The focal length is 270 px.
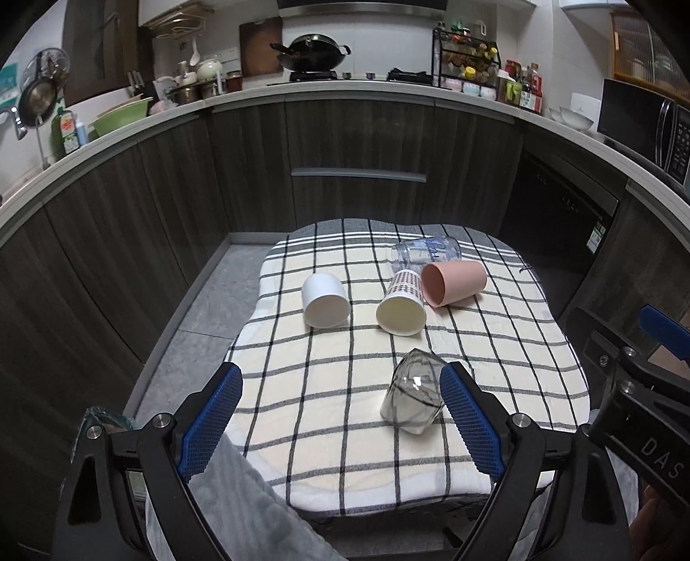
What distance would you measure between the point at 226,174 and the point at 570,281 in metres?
1.475

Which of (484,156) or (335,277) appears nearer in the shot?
(335,277)

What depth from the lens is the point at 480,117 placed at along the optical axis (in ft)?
2.821

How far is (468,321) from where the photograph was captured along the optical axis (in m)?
0.423

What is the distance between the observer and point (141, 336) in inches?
29.31

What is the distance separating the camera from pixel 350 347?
1.270ft

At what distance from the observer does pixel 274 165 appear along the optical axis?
3.681 feet

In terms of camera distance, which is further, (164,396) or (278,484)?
(164,396)

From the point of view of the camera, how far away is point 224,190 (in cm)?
122.1

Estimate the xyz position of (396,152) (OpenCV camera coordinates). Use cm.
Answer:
(21.6, -53.6, 103.4)

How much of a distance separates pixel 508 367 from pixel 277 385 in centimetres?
34.5

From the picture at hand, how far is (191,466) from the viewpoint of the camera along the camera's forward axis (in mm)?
57

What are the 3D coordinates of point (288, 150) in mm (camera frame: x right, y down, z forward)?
(-243, -570, 1068)

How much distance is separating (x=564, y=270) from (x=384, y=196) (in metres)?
0.812

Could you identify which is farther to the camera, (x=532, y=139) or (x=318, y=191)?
(x=318, y=191)

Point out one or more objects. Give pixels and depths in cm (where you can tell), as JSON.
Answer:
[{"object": "faceted clear glass cup", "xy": [413, 400]}, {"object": "green bowl", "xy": [119, 120]}, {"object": "low tabletop", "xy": [560, 376], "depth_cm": 32.3}, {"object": "pink cup", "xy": [452, 283], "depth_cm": 40.7}, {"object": "white cup", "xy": [324, 301], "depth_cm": 37.6}]

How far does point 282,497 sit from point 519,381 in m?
0.363

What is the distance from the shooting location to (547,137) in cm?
67.7
